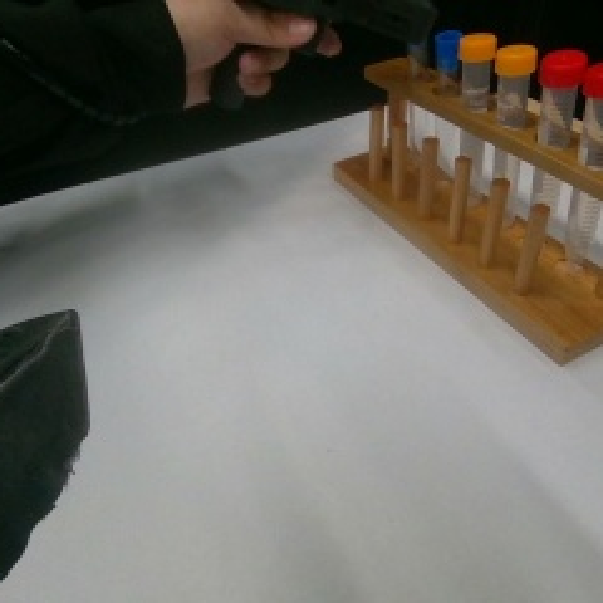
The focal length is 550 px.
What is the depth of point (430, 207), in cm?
36.9
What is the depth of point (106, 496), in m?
0.251
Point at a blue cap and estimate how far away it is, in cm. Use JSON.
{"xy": [450, 36], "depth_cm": 33.4}
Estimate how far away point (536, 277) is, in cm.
32.2
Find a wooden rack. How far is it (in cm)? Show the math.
Pixel: (571, 307)
Opposite edges: (468, 288), (536, 129)
Size in the image = sqrt((536 - 468)**2 + (288 - 129)**2) = 173 px
True size ~ 9.8 cm
Depth = focal length * true size / size in the image = 550 * 9.8 / 173 = 31.2 cm
